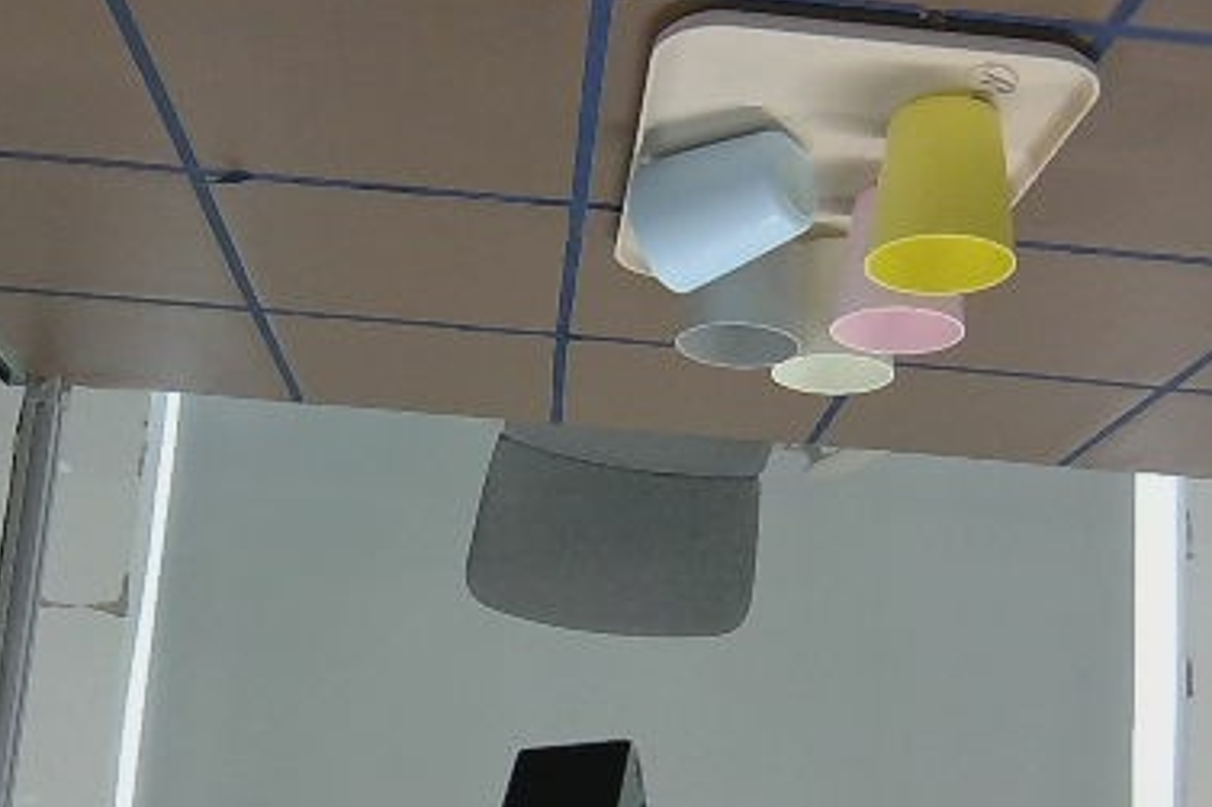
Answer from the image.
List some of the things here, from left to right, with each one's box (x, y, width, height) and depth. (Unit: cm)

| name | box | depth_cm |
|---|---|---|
| gray chair | [466, 424, 302, 213] | 209.6 |
| light blue cup | [627, 129, 190, 164] | 82.1 |
| beige plastic tray | [630, 10, 469, 221] | 76.6 |
| pink cup | [829, 186, 135, 171] | 86.1 |
| yellow cup | [865, 93, 151, 203] | 75.2 |

